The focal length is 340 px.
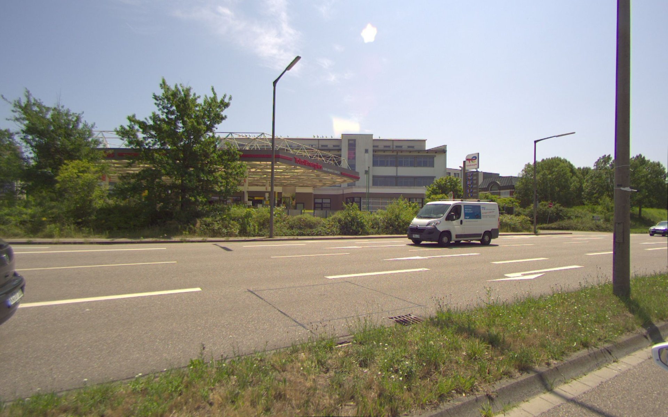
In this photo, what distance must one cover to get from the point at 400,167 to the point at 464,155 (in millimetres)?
36168

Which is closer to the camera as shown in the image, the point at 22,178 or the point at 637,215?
the point at 22,178

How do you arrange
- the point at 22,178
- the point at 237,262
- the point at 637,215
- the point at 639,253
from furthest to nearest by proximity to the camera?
1. the point at 637,215
2. the point at 22,178
3. the point at 639,253
4. the point at 237,262

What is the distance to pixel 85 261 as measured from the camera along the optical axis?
8.75m

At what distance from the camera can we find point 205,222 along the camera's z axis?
19995mm

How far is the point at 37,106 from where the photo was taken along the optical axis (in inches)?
824

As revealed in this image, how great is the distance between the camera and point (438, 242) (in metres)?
16.6

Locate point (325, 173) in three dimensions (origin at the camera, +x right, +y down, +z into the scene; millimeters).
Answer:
(-1178, -3751, 35283)

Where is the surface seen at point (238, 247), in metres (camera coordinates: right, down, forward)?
(-3.68, 1.30, 12.80)

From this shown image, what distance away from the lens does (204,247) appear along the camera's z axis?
12696mm

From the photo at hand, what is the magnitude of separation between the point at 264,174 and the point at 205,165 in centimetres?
1362

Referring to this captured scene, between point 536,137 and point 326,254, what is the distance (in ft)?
98.4

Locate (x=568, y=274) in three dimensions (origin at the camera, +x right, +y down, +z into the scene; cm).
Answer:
(565, 150, 836)

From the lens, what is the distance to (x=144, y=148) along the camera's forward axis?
72.0ft

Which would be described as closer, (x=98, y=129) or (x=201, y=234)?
(x=201, y=234)

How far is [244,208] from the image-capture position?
20.6 meters

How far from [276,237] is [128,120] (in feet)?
39.3

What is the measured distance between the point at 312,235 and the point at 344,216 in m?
3.95

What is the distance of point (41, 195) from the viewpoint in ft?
64.3

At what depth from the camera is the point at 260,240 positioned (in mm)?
16010

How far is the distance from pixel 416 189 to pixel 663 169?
49733 millimetres

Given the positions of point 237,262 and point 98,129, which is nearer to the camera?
point 237,262

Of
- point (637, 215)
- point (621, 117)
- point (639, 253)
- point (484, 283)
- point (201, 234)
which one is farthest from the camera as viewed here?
point (637, 215)
